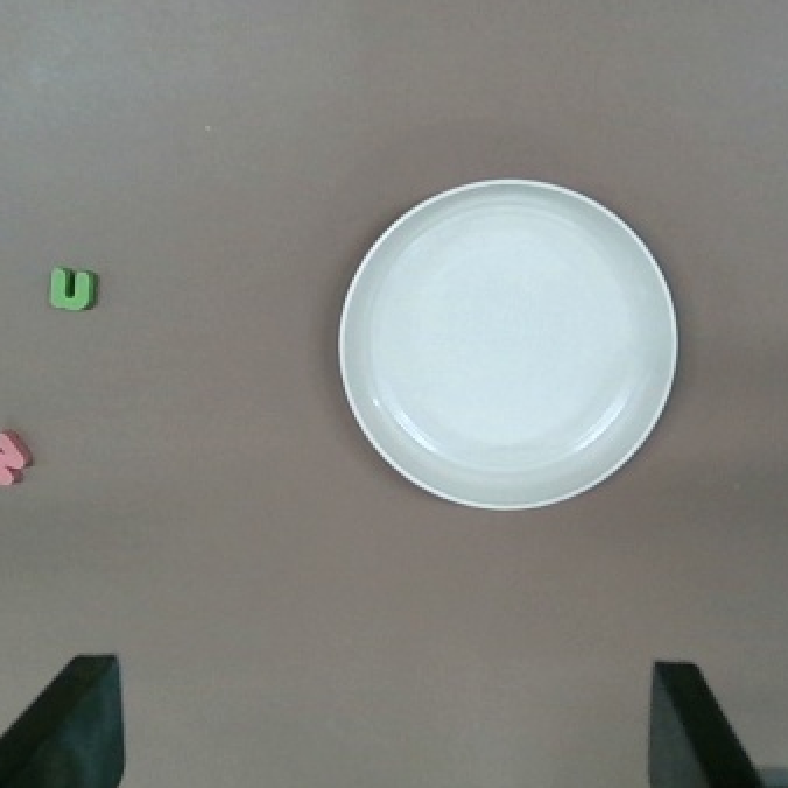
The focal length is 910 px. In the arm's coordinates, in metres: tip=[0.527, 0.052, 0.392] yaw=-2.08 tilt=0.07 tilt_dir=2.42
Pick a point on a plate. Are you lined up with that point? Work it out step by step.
Plate: at (507, 327)
Where the gripper would land: (438, 333)
Offset right in the image: about 0.042 m
Offset up in the image: about 0.003 m
Image right, in the arm's axes = (cos(yaw), sin(yaw)) = (cos(-2.08), sin(-2.08)) = (-0.487, -0.873)
Image up, in the arm's axes = (-sin(yaw), cos(yaw)) = (0.873, -0.487)
Move = offset right * image right + offset up * image up = 0.042 * (-0.487, -0.873) + 0.003 * (0.873, -0.487) = (-0.018, -0.038) m
New position = tip + move = (0.527, 0.052) + (-0.018, -0.038) = (0.509, 0.014) m
Distance to move = sqrt((-0.018)^2 + (-0.038)^2) = 0.042 m
Lined up (within 0.02 m)? 0.042 >= 0.02, so no
